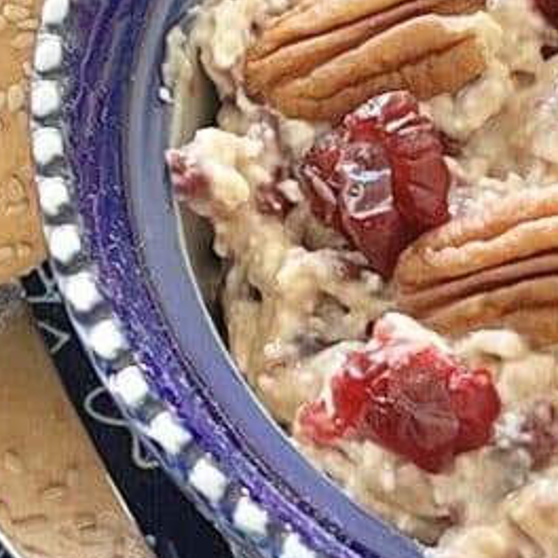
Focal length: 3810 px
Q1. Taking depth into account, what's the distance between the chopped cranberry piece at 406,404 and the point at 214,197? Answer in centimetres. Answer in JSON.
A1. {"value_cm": 3.6}

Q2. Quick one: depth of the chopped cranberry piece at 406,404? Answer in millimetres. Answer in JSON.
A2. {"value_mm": 393}

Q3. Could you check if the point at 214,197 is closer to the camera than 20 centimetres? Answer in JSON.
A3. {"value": false}

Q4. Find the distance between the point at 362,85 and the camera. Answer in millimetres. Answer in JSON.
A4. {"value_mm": 415}

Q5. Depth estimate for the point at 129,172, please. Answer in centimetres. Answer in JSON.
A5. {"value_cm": 41.8}

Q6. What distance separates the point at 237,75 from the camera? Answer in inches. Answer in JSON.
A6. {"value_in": 16.6}

